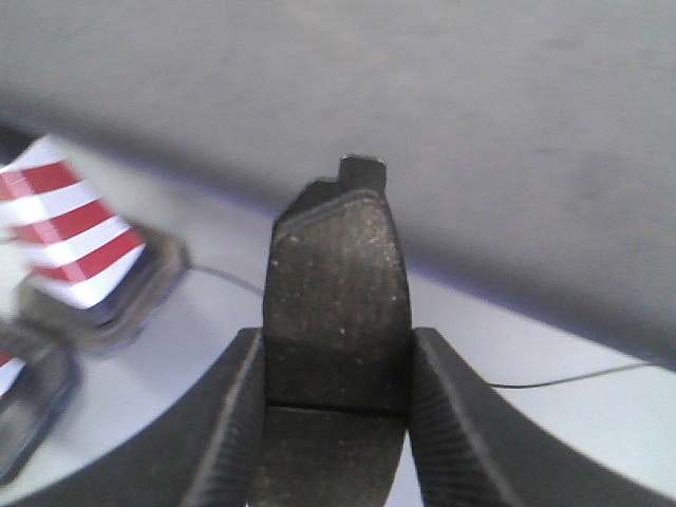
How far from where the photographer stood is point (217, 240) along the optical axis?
1.516 metres

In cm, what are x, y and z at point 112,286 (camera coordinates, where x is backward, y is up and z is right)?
(-130.7, -13.0, -56.2)

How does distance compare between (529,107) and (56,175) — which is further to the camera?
(56,175)

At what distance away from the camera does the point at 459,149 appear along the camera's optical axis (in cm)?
56.9

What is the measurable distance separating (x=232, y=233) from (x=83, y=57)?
2.862 ft

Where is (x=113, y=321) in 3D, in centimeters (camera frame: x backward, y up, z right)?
(-132.1, -22.0, -56.5)

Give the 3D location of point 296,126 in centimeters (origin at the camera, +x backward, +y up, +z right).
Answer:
(-59.8, 12.5, -4.7)

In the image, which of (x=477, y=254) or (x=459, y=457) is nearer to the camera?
(x=459, y=457)

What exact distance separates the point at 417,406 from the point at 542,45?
26.43 inches

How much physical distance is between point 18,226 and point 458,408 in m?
1.233

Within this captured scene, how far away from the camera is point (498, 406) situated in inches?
3.35

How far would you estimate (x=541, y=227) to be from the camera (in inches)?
20.03

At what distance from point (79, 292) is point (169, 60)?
30.14 inches

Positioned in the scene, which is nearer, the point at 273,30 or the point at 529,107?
the point at 529,107

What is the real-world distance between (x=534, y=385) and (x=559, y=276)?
88.5cm

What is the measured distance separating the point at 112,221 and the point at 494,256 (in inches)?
40.02

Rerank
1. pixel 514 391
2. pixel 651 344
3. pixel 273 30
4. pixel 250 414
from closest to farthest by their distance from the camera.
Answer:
pixel 250 414, pixel 651 344, pixel 273 30, pixel 514 391

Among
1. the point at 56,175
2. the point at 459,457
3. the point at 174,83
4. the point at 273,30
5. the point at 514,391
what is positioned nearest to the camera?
the point at 459,457

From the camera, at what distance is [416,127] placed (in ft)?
1.937

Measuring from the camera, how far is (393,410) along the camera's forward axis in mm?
117

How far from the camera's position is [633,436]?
1191mm

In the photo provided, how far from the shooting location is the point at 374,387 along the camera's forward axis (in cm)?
11.7

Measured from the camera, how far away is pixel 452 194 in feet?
1.754
